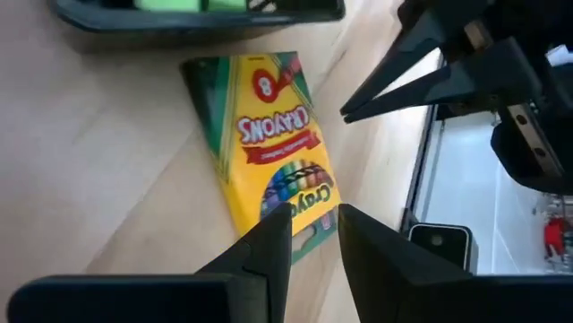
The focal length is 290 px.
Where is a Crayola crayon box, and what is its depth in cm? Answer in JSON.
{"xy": [247, 89], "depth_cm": 14.3}
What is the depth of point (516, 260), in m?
3.39
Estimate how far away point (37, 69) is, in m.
0.10
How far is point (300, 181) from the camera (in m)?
0.16
